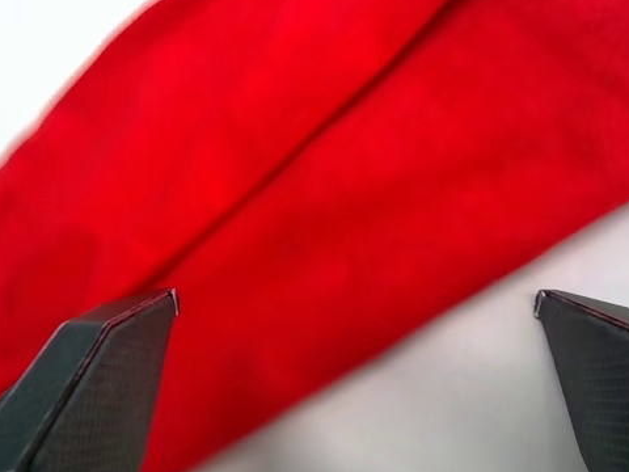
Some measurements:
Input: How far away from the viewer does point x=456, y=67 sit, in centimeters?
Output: about 11.8 centimeters
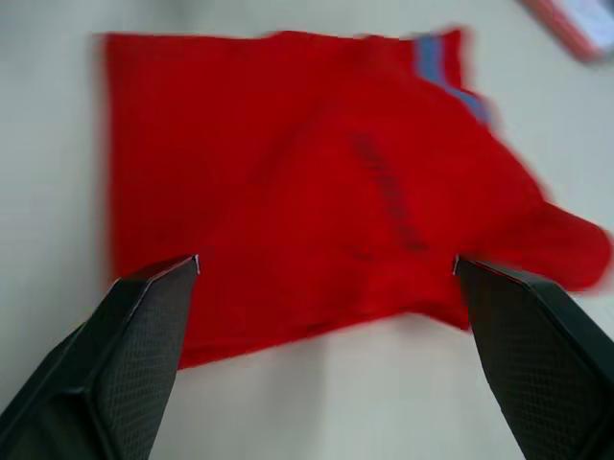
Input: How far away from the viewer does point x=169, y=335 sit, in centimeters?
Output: about 7.9 centimeters
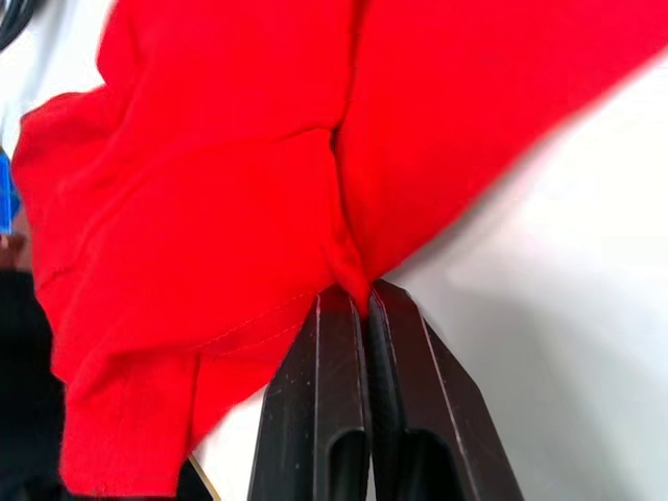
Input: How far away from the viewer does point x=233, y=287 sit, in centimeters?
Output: about 10.3 centimeters
